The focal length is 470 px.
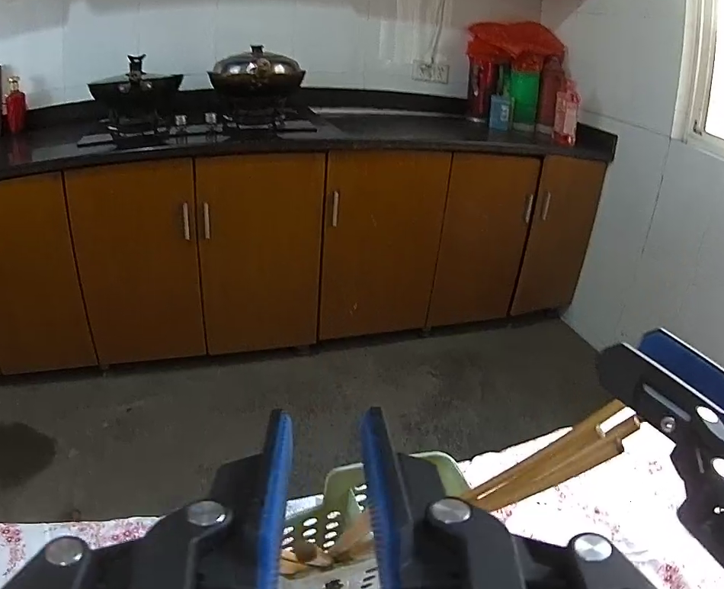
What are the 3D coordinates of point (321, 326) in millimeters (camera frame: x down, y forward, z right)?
(108, 1603, -140)

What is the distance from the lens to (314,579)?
223 millimetres

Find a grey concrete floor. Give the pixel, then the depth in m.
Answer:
[177,415], 1.314 m

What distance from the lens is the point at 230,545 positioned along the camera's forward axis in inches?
2.98

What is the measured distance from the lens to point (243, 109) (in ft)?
4.555

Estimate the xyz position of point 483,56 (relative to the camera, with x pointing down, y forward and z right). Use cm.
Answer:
(-99.9, 174.7, 52.5)

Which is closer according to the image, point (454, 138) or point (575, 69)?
point (454, 138)

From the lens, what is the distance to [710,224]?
1264mm

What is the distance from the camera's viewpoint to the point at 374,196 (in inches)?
55.79

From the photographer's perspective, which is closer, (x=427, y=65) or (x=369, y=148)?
(x=369, y=148)

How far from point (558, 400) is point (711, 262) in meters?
0.748

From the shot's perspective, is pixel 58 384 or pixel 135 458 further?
pixel 58 384

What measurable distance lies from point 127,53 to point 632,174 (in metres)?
1.963

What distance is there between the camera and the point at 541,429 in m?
1.407

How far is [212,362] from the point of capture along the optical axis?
1.549 metres

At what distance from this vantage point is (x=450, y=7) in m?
1.725

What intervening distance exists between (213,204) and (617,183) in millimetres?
1516

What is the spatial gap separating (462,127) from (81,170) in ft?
4.356
